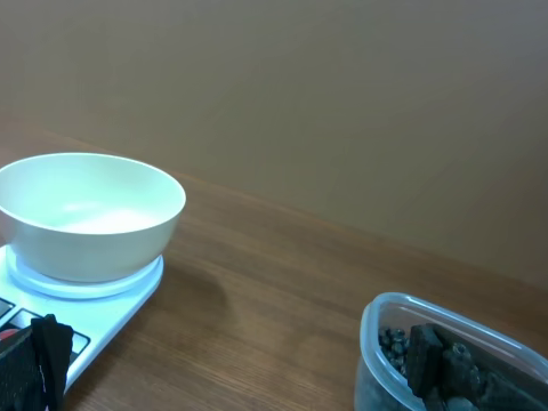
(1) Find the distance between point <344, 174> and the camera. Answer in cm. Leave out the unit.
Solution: 60.7
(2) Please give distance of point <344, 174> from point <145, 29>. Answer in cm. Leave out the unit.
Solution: 40.1
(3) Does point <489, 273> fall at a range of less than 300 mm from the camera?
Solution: no
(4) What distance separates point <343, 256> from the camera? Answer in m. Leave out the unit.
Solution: 0.543
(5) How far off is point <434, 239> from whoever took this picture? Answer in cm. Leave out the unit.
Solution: 61.7
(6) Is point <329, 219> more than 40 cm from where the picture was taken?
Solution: yes
